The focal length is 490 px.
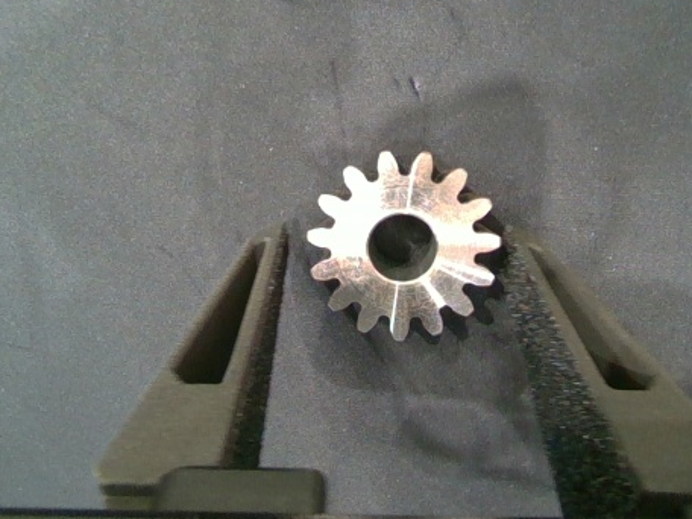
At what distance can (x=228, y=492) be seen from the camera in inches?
2.37

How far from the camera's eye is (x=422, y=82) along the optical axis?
0.406 feet

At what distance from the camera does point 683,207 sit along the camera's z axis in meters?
0.124

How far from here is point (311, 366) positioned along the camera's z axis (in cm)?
14.2

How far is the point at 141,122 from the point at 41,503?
12.7 centimetres

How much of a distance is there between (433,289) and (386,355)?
0.106 ft

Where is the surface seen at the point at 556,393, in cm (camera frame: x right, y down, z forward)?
(3.8, 2.4, 8.8)

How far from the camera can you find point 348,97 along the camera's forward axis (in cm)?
12.6

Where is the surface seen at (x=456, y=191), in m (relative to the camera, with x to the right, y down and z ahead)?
(0.026, -0.016, 0.114)

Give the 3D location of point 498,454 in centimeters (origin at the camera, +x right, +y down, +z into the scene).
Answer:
(4.4, 5.7, 14.2)

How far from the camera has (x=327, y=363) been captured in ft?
0.464

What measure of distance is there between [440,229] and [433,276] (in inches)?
0.44

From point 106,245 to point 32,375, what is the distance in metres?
0.050

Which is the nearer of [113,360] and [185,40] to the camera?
[185,40]

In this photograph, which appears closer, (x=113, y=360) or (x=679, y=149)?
(x=679, y=149)

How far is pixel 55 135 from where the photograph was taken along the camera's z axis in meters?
0.136

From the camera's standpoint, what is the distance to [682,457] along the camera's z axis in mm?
66

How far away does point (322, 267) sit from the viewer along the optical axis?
0.118 m

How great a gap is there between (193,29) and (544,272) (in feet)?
0.346
